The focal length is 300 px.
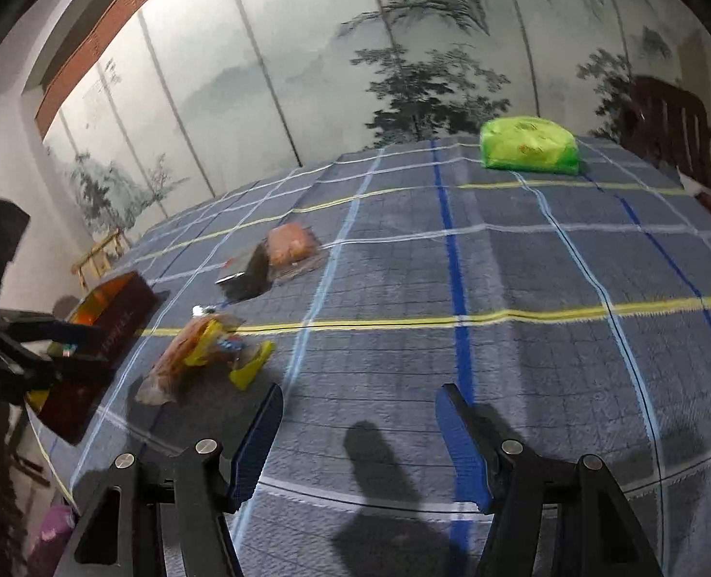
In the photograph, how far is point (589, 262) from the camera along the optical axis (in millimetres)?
176

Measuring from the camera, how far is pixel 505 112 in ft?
2.835

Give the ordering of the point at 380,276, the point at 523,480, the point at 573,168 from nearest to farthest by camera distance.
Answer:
the point at 523,480 < the point at 380,276 < the point at 573,168

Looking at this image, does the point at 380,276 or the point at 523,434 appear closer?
the point at 523,434

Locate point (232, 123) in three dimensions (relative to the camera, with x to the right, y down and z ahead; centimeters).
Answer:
(-52.8, -72.1, 106.7)

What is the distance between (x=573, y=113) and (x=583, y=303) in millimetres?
1187

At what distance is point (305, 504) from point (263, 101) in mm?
1279

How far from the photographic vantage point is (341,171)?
509 millimetres

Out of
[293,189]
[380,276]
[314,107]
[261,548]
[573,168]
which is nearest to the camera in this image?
[261,548]

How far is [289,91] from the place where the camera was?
94.9 cm

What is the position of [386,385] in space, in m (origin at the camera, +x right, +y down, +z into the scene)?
(0.017, 0.052, 0.155)

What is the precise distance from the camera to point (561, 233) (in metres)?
0.210

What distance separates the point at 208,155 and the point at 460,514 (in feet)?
4.943

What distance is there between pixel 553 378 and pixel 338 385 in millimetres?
120

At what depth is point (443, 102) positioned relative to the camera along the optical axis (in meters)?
0.884

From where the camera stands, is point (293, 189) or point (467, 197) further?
point (293, 189)

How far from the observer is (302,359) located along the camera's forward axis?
0.186 m

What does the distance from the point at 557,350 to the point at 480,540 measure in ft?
0.352

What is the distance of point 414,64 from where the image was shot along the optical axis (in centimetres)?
80.6

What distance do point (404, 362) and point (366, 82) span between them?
3.494 feet

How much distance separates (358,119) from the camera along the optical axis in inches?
38.89

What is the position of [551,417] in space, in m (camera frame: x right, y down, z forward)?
(0.094, 0.060, 0.110)

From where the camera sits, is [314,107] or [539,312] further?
[314,107]
